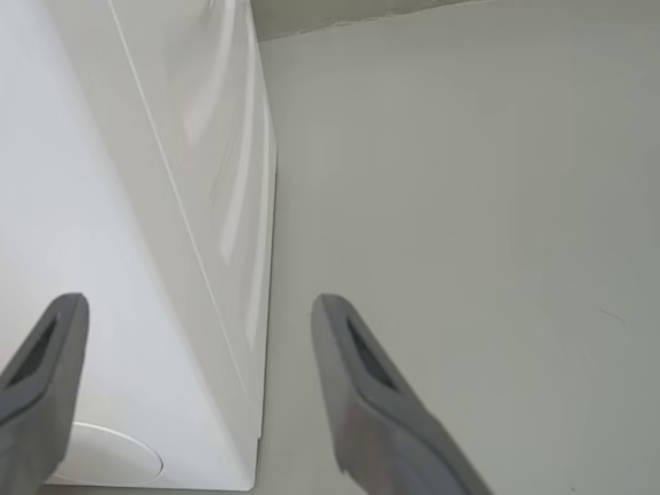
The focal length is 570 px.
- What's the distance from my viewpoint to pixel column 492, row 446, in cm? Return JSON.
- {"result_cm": 43.1}
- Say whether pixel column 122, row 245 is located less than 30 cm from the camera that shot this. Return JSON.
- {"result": true}
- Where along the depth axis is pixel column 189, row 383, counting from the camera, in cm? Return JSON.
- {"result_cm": 28.9}
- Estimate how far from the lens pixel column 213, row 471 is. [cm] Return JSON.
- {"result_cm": 36.5}
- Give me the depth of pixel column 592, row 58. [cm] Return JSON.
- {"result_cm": 77.4}
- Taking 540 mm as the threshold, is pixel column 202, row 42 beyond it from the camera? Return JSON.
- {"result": false}
